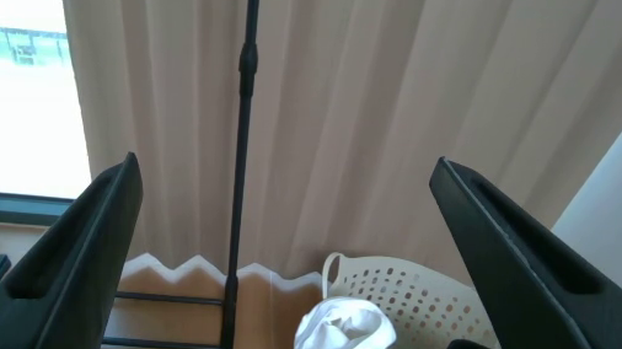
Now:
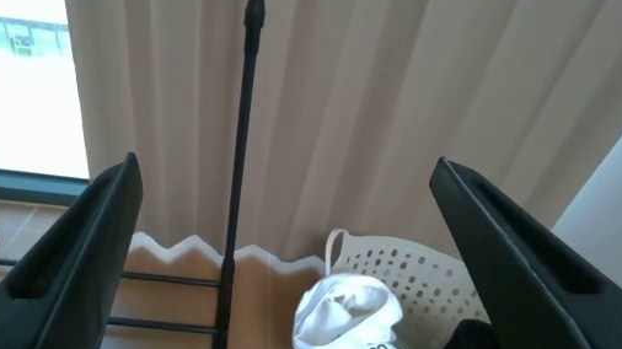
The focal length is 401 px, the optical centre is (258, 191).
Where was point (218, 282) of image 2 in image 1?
[222, 300]
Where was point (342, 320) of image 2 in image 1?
[339, 342]
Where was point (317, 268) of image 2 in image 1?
[318, 284]
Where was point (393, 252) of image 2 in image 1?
[389, 271]
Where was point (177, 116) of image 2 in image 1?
[179, 145]
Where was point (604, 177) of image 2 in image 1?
[592, 193]
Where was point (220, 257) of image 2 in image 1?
[224, 276]
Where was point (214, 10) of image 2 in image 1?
[211, 47]
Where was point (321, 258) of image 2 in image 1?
[321, 276]
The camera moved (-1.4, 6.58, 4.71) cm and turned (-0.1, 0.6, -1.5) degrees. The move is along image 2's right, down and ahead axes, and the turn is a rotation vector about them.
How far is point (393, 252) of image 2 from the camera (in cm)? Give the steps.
Same point in image 1: (389, 271)
Lens distortion: small
Corrected for the turn = (389, 271) rotated by (0.1, -0.6, 1.5) degrees = (382, 273)
Shift in y = 273 - 252 = 21 px
Pixels from centre = 273 - 191 = 82 px
Depth = (focal length × move down - pixels from centre × move ahead) / shift = (401 × 6.58 - 82 × 4.71) / 21 = (2638.58 - 386.22) / 21 = 2252.36 / 21 = 107.3 cm
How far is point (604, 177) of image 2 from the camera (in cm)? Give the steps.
Same point in image 1: (592, 193)
Lens distortion: small
Corrected for the turn = (592, 193) rotated by (0.1, -0.6, 1.5) degrees = (585, 201)
Shift in y = 201 - 177 = 24 px
Pixels from centre = 201 - 191 = 10 px
Depth = (focal length × move down - pixels from centre × move ahead) / shift = (401 × 6.58 - 10 × 4.71) / 24 = (2638.58 - 47.1) / 24 = 2591.48 / 24 = 108.0 cm
